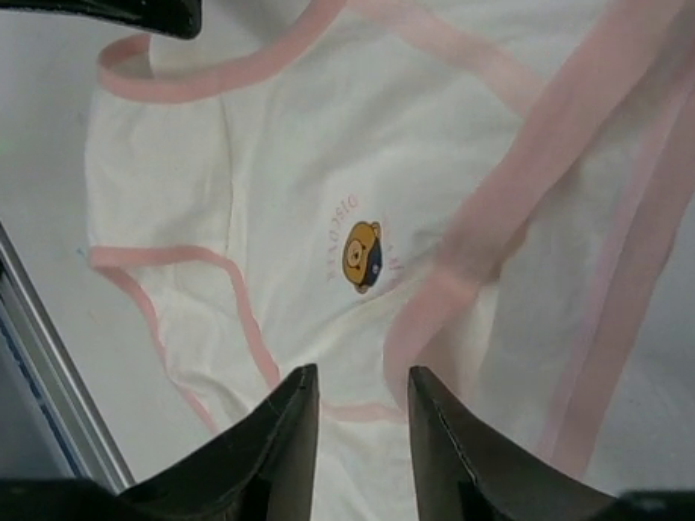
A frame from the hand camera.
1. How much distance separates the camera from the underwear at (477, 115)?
About 6.3 in
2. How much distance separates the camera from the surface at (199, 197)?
About 9.4 in
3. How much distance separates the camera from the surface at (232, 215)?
About 9.5 in
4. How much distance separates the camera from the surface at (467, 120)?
About 6.4 in
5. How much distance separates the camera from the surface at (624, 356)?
About 6.0 in
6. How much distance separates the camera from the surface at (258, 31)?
About 8.1 in
